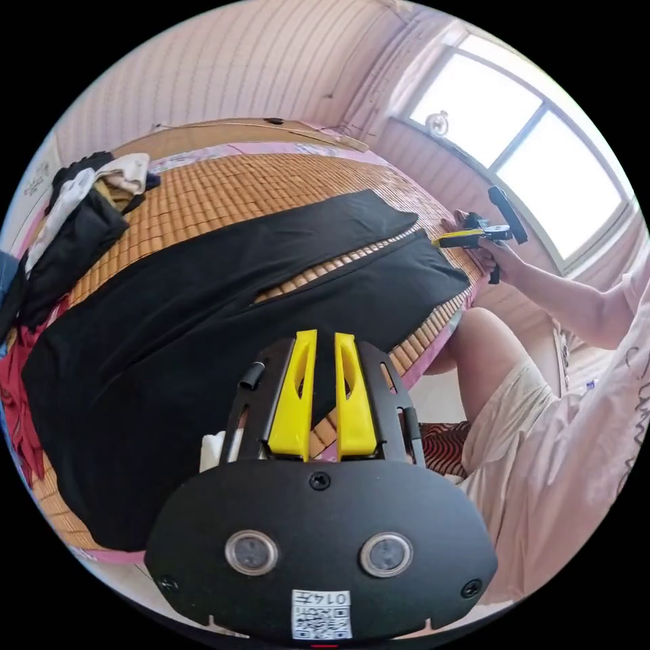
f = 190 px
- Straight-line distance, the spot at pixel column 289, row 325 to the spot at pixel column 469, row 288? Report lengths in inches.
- Roughly 22.7 in.
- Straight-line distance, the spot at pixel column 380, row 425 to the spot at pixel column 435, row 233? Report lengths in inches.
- Roughly 29.8 in.
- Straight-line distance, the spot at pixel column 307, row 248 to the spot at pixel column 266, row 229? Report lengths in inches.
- Roughly 3.6 in.
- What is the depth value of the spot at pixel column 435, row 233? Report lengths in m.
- 0.589 m or so.
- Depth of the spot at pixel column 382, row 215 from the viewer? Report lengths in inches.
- Around 19.3 in.
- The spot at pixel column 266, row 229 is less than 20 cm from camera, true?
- No.
